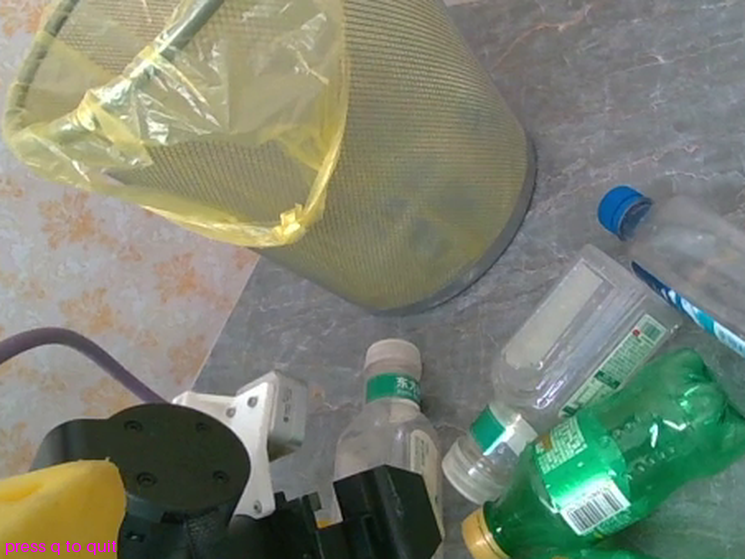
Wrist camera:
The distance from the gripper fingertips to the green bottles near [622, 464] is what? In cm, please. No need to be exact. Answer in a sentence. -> The Euclidean distance from the gripper fingertips to the green bottles near [622, 464] is 24 centimeters.
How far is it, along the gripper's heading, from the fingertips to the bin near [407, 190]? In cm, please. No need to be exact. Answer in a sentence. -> Ignoring sideways offset, the bin near [407, 190] is ahead of the fingertips along the tool axis by 31 centimeters.
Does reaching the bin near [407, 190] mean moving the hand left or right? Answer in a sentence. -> To center on the bin near [407, 190], the arm must translate left.
